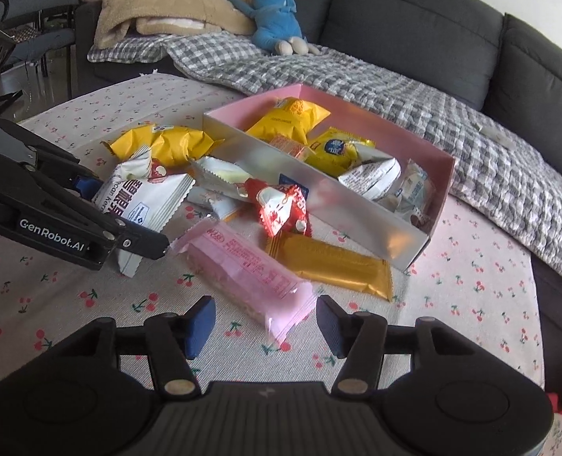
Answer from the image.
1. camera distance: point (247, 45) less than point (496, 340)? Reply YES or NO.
NO
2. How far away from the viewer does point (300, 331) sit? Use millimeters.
Approximately 179mm
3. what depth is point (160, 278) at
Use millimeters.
Approximately 185mm
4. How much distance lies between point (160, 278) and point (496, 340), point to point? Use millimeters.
Approximately 285mm
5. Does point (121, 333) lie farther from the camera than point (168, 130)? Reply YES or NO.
NO
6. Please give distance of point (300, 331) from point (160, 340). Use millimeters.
Approximately 120mm
